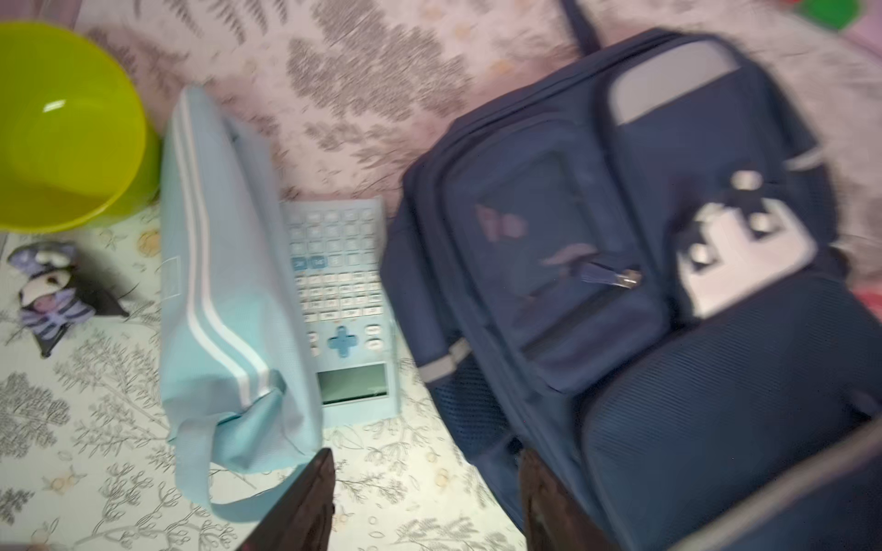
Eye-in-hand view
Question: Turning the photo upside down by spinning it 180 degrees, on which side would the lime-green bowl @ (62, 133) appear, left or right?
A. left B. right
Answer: B

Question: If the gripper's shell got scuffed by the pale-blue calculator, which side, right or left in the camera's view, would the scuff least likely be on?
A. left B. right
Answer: B

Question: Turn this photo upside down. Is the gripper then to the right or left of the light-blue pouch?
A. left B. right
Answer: A

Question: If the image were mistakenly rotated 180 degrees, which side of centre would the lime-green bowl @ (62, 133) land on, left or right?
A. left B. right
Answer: B

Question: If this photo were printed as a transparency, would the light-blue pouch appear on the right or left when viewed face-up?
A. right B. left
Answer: B

